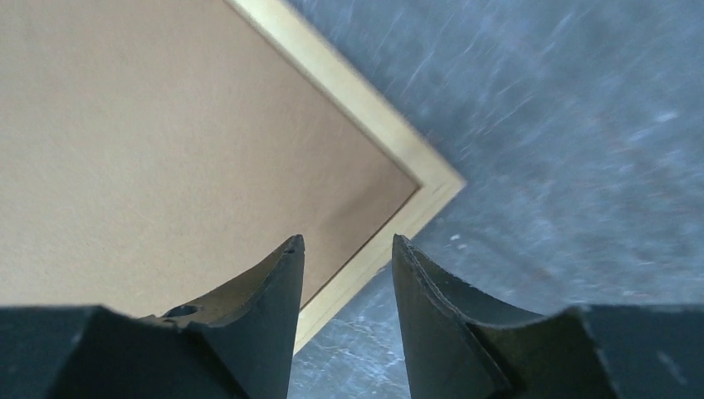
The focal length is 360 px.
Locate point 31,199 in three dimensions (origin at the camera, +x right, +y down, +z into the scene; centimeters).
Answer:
(-15.5, -0.1, 17.3)

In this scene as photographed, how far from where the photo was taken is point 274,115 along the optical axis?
171 mm

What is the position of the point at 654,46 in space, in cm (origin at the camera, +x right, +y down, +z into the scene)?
(15.7, -8.0, 18.4)

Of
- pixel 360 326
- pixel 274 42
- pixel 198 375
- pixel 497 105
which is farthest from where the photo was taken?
pixel 360 326

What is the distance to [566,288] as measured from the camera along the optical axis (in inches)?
8.55

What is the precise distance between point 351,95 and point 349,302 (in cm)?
11.5

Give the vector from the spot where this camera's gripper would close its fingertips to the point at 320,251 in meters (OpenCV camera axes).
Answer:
(-0.014, 0.009, 0.040)

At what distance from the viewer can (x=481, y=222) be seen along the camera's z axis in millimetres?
202

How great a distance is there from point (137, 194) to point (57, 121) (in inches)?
1.86

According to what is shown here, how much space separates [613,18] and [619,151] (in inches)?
2.72

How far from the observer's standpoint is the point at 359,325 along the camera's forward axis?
213 millimetres

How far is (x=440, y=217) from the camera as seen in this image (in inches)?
7.85

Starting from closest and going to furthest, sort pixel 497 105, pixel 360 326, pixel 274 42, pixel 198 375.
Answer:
1. pixel 198 375
2. pixel 274 42
3. pixel 497 105
4. pixel 360 326

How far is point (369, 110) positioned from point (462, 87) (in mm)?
51

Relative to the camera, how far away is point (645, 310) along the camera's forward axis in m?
0.034

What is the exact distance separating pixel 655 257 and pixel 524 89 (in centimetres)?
13.7

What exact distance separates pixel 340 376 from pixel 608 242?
7.12 inches

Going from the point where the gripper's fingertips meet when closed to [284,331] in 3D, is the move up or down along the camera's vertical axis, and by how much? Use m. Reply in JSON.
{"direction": "down", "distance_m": 0.020}

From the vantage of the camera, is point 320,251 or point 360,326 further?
point 360,326

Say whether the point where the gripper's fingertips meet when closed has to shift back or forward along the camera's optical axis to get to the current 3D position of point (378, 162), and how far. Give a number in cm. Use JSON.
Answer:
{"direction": "forward", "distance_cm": 3.0}

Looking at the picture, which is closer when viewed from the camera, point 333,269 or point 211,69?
point 211,69

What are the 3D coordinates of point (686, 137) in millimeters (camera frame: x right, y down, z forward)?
(187, -35, 198)

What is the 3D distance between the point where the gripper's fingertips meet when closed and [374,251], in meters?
0.046

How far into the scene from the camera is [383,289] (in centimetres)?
20.8

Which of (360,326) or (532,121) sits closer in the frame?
(532,121)

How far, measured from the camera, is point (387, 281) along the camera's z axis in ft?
0.679

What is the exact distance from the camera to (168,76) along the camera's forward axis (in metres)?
0.164
